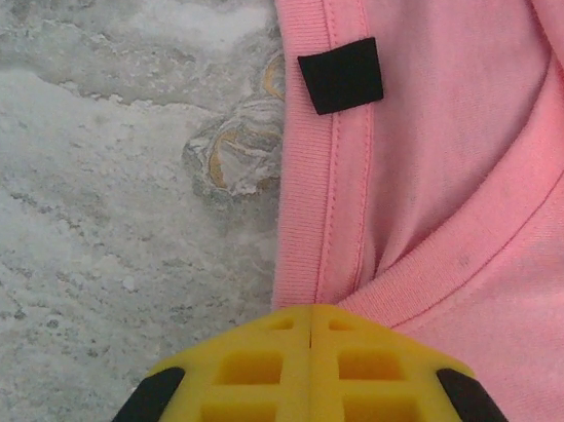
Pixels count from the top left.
The span of the black tag from edge to edge is two centimetres.
The black tag appears at a camera distance of ten centimetres.
